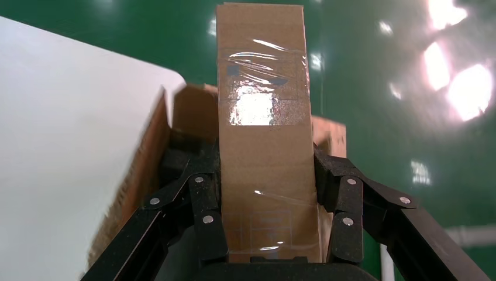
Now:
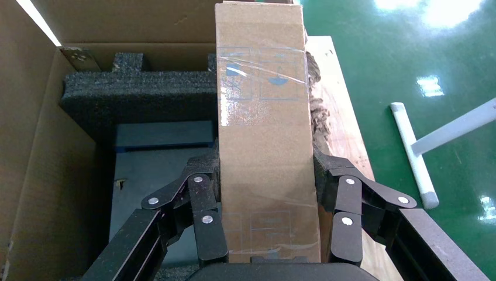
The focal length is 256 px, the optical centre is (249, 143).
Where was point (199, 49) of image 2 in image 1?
hidden
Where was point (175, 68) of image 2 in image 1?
hidden
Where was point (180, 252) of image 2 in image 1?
out of view
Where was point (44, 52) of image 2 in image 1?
[167, 134]
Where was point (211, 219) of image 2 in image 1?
on the gripper
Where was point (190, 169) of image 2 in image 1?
on the gripper
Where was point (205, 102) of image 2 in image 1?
hidden
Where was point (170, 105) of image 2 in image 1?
hidden
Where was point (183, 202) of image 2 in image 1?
on the gripper
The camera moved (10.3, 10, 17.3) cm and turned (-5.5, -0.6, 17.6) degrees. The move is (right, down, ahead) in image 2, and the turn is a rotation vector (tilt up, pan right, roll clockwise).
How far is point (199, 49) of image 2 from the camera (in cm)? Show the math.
Same point in image 1: hidden, so can't triangulate
Estimated depth ≈ 39.5 cm
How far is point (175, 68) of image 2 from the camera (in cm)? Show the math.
Same point in image 1: hidden, so can't triangulate
Estimated depth ≈ 41.9 cm
